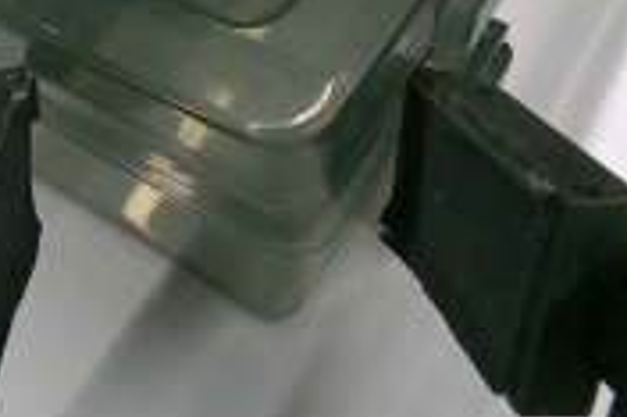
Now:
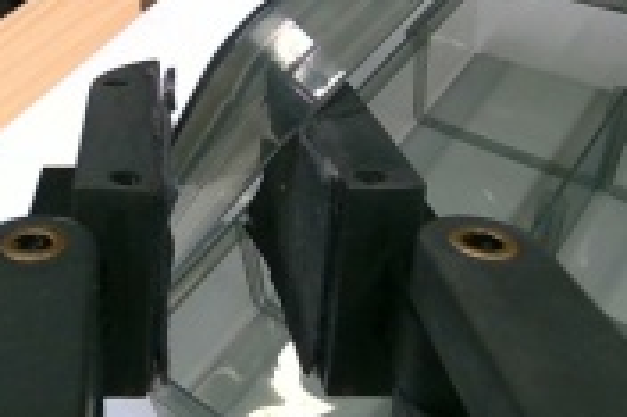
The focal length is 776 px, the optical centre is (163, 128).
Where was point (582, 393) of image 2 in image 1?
on the gripper
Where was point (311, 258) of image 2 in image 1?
on the gripper
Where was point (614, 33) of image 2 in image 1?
out of view
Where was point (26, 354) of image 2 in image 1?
on the gripper
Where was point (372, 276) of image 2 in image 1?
on the gripper
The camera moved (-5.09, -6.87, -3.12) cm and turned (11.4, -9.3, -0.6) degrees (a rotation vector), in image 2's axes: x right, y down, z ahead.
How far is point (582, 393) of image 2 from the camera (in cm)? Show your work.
In image 1: it moves with the camera, so can't triangulate
Estimated depth ≈ 5.5 cm
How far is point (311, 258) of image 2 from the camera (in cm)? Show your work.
In image 1: it moves with the camera, so can't triangulate
Estimated depth ≈ 8.6 cm
